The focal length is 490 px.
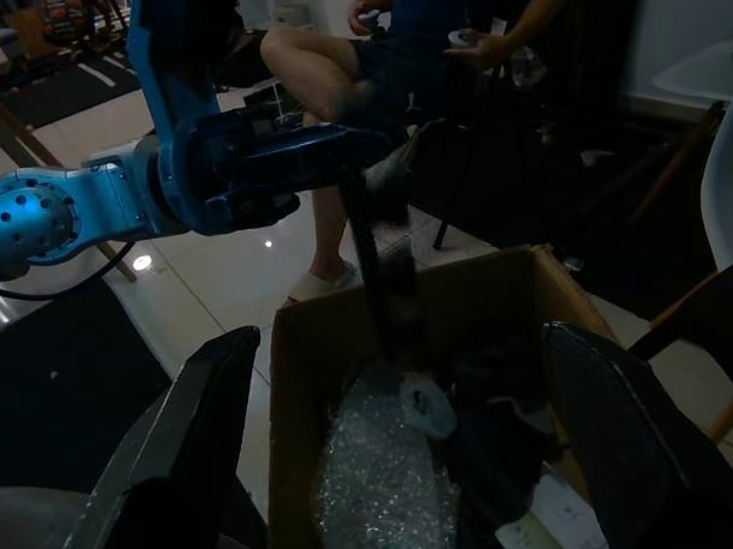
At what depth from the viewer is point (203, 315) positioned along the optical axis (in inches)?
52.46

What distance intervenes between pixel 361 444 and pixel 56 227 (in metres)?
0.338

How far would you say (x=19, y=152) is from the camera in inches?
50.54

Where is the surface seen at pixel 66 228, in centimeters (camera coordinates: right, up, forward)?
(-15.6, 2.4, 25.3)

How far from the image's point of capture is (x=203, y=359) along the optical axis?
91 mm

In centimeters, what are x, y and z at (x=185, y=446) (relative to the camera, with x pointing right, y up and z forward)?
(-2.6, -2.5, 7.0)

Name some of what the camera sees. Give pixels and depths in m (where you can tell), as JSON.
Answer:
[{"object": "seated person", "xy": [378, 49], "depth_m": 1.139}, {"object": "box", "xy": [462, 289]}]

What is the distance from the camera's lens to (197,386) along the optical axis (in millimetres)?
81

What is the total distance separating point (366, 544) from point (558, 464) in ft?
0.636

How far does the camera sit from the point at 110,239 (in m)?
0.264

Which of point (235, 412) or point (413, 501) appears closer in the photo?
point (235, 412)

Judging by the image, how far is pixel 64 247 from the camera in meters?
0.259

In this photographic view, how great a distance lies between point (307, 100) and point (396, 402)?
738 mm

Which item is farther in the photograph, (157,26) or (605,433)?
(157,26)

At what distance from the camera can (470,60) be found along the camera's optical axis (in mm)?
1118

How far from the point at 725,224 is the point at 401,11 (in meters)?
0.849

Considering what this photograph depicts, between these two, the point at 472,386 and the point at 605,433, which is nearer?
the point at 605,433

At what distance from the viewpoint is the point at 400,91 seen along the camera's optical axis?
44.09 inches
